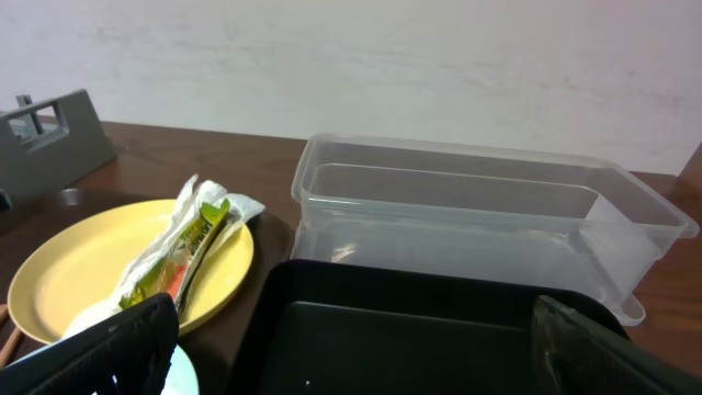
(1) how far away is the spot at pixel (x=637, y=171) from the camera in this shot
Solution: I'd estimate 61.7 centimeters.
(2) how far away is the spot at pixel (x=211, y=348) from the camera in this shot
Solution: I'd estimate 26.3 centimeters.
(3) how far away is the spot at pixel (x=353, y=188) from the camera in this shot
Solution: I'd estimate 39.7 centimeters.
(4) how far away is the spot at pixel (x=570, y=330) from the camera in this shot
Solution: I'd estimate 7.7 centimeters.
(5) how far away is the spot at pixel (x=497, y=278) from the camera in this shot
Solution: I'd estimate 33.9 centimeters.
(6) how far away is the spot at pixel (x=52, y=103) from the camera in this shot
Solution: I'd estimate 41.5 centimeters.
